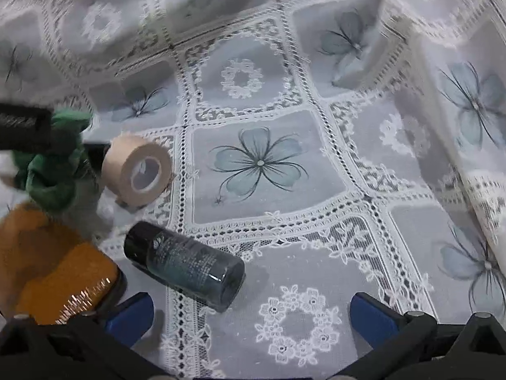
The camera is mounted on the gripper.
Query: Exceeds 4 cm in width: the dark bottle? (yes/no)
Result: No.
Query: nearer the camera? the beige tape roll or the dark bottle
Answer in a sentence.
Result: Comparing the beige tape roll with the dark bottle, the nearer to the camera is the dark bottle.
